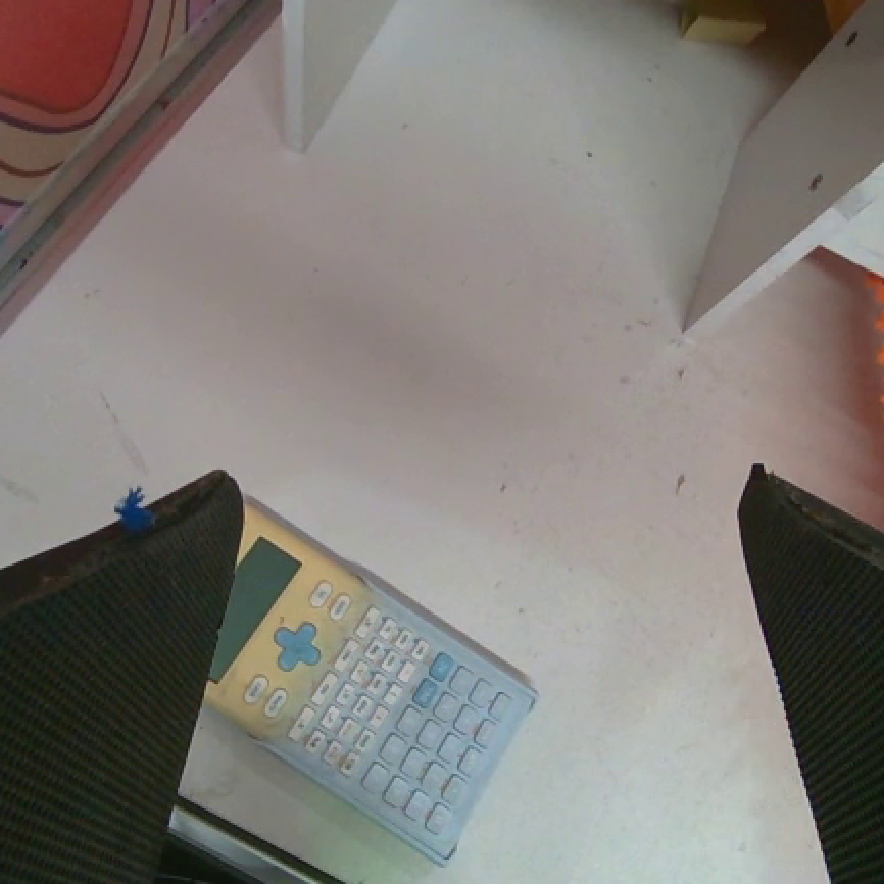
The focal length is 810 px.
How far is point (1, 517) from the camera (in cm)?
34.6
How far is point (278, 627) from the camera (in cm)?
34.6
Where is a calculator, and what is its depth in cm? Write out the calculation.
Pixel: (401, 715)
Opposite edges: (293, 762), (404, 595)
Apparent size = √((404 - 293)² + (762 - 595)²) = 201 px
True size ≈ 8.1 cm
Distance from the camera = focal length · true size / apparent size = 810 · 8.1 / 201 = 32.6 cm
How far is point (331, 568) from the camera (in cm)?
36.0
